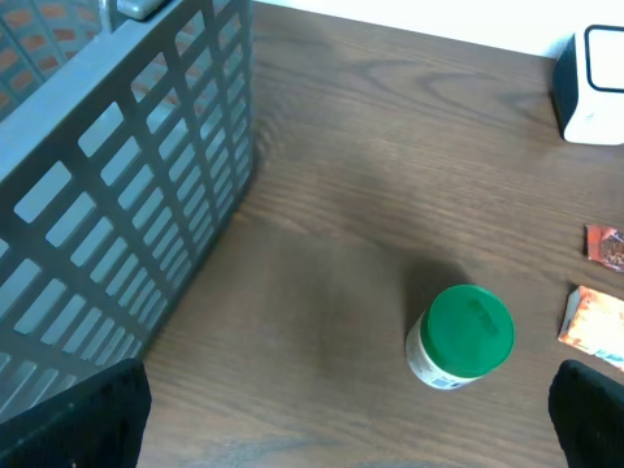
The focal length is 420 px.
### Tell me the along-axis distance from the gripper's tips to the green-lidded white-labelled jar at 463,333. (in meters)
~0.173 meters

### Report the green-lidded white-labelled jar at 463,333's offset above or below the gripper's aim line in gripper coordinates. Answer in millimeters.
Down 127 millimeters

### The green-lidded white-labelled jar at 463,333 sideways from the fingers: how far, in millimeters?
Right 85 millimeters

